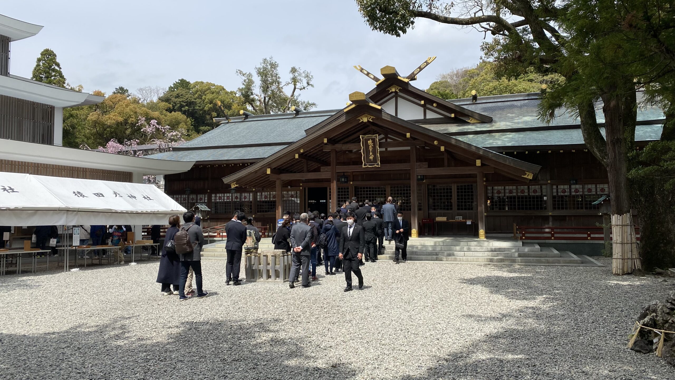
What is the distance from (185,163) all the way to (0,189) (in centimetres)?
826

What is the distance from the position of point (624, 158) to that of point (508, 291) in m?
4.48

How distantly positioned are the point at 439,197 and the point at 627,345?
12833 millimetres

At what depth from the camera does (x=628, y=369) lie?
4406 millimetres

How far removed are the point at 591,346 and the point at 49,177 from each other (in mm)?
13772

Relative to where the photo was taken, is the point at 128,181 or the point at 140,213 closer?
the point at 140,213

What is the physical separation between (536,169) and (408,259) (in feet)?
15.3

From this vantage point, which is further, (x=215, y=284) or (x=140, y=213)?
(x=140, y=213)

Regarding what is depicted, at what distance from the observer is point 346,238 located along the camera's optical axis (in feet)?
29.2

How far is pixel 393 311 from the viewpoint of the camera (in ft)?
22.9

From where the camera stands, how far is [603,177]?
52.2ft

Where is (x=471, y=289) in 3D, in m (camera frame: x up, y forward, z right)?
(-1.88, 8.73, 2.55)

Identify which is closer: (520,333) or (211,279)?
(520,333)

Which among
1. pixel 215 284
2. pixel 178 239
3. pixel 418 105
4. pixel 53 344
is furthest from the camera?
pixel 418 105

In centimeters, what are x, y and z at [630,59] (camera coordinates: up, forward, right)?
(158, 554, 354)

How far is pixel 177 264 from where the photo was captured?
856cm

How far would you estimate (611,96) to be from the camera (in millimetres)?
8102

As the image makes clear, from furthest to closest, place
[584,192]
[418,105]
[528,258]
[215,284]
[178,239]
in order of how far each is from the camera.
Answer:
[418,105], [584,192], [528,258], [215,284], [178,239]

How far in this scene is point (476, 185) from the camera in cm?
1738

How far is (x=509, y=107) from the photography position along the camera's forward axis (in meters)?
21.8

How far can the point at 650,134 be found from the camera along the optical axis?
15.6 meters

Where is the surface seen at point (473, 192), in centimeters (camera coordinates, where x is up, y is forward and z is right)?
(-9, 1742, 519)

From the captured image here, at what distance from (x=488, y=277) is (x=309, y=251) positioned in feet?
13.4
